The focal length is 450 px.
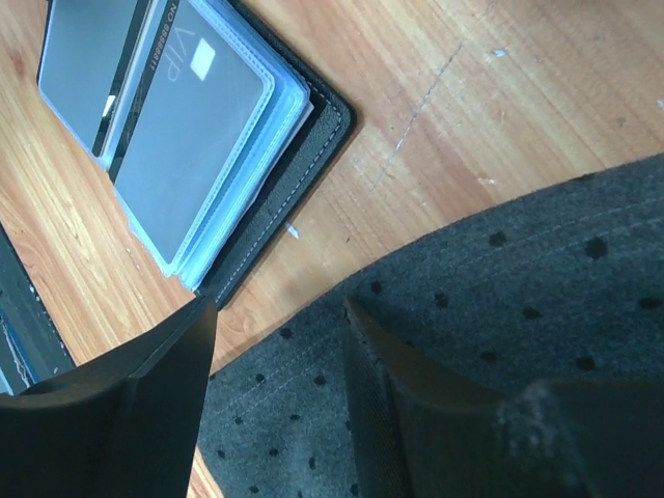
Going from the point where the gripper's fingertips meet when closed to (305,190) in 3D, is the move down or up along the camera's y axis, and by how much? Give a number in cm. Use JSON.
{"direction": "up", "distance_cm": 3.8}

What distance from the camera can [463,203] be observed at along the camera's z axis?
126 millimetres

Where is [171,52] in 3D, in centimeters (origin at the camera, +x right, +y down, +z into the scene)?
(-5.6, -6.8, 14.9)

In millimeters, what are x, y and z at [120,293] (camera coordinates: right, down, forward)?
(-113, 24, 229)

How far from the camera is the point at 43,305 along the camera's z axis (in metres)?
0.29

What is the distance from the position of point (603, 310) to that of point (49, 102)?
0.770 feet

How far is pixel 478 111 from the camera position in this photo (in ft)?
0.39

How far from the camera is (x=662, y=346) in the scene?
10.0cm

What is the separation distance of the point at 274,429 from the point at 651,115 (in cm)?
15.2

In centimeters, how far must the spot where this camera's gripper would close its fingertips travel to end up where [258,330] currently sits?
3.6

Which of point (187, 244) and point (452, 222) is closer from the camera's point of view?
point (452, 222)

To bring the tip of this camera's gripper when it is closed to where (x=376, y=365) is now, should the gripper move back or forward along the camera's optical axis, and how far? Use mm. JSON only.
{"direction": "back", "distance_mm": 60}

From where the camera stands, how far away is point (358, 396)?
10.7 centimetres

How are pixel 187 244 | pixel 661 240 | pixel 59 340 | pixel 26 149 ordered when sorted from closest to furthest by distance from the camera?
pixel 661 240 → pixel 187 244 → pixel 26 149 → pixel 59 340

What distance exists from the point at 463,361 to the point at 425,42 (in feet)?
0.29

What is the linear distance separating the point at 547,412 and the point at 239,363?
0.15 m

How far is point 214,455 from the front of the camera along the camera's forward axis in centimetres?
18.8

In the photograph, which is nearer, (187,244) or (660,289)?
(660,289)

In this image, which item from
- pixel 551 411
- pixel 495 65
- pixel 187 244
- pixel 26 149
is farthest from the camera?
pixel 26 149

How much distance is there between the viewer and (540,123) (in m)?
0.11

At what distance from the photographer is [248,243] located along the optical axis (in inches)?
6.43

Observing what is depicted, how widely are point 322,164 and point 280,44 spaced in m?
0.04

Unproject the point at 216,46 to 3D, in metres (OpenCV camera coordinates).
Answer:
(-0.037, -0.064, 0.137)

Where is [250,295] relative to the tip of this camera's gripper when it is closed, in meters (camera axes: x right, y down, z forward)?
(-0.013, 0.000, 0.029)

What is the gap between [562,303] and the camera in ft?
0.35

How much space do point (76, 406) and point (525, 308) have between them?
0.10 meters

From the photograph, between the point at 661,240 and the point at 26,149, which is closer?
the point at 661,240
